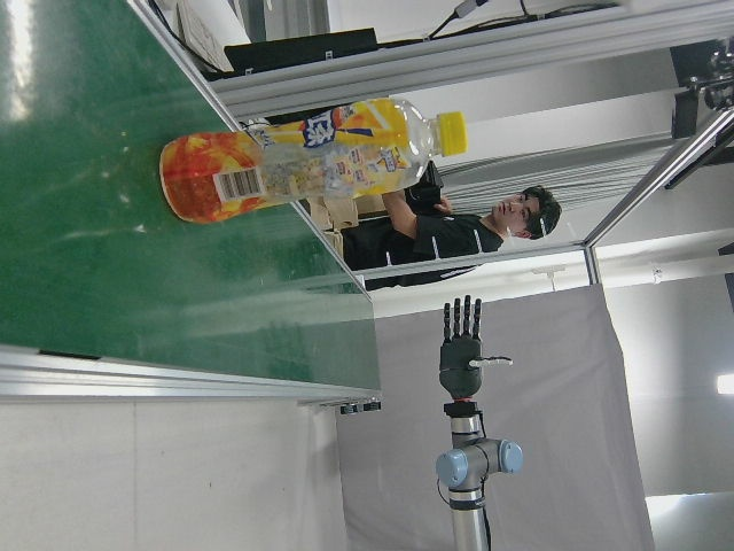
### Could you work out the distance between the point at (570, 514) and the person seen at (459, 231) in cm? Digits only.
99.5

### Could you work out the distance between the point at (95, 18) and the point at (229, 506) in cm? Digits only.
75.8

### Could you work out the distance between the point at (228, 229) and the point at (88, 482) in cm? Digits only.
30.0

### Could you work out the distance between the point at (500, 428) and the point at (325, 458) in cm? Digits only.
56.0

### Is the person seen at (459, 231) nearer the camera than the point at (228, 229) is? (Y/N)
N.

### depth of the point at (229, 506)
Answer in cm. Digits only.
86.0

